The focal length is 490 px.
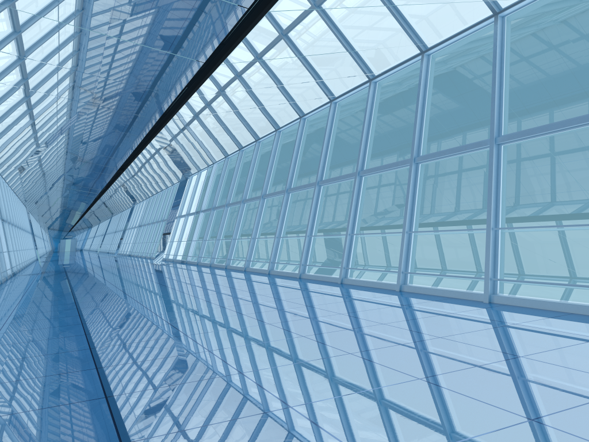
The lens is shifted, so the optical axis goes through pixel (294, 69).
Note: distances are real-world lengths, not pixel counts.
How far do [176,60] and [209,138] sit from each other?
799 cm

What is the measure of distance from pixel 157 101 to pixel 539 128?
6679 millimetres

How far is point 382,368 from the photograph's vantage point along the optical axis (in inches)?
150

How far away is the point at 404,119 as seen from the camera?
4694 centimetres

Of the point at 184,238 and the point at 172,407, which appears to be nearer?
the point at 172,407

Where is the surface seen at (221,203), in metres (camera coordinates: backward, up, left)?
(-36.26, -9.99, 5.42)

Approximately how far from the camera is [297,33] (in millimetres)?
6916

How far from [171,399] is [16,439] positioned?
0.94 metres

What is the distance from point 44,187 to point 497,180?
1011 inches

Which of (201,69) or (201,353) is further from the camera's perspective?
(201,69)

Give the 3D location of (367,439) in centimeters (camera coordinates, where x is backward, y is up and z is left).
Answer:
(-253, -192, -38)

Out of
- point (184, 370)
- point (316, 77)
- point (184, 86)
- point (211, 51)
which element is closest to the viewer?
point (184, 370)

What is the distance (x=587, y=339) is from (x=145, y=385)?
3.79 metres

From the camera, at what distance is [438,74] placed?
169 ft

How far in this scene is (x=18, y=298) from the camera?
10574 mm

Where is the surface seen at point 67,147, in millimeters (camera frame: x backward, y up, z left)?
(-15079, -2428, 7026)

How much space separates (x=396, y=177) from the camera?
43.2 meters

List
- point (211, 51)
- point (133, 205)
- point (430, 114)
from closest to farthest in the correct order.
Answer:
point (211, 51), point (133, 205), point (430, 114)

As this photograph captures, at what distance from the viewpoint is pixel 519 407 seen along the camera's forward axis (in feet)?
9.30

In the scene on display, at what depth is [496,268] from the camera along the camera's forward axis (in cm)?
678

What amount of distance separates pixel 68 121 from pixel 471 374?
1084 centimetres

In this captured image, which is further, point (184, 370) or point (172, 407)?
point (184, 370)

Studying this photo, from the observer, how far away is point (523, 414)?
274cm
